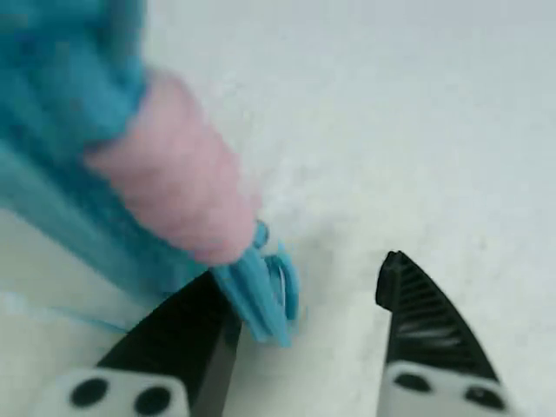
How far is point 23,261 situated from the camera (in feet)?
0.614

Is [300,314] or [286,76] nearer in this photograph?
[300,314]

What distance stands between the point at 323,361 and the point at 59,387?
11.0 cm

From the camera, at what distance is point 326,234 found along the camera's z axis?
7.30 inches

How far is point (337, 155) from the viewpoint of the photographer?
20.4 cm

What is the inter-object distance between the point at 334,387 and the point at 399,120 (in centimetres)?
13.7

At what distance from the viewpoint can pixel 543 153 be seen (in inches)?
7.93

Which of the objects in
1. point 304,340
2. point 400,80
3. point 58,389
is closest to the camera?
point 58,389

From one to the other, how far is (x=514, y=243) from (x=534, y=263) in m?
0.012

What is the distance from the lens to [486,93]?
0.220m

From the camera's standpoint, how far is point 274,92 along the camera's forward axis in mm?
224

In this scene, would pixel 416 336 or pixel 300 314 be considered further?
pixel 300 314

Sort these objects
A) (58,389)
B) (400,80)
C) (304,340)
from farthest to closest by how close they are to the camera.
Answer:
(400,80) → (304,340) → (58,389)

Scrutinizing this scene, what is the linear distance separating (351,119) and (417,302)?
131 mm

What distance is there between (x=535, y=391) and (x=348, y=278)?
8.3 centimetres

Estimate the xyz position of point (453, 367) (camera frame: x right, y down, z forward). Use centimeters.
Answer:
(3.7, 3.4, 8.1)

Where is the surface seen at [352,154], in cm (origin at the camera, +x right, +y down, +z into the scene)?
(4.1, -2.5, 20.4)

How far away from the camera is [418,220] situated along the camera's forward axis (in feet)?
0.614

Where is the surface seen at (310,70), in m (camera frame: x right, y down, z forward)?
(0.022, -0.077, 0.231)

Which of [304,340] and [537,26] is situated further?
[537,26]

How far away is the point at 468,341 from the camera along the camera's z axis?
88mm

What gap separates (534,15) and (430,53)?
0.078 meters

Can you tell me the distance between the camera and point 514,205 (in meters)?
0.189
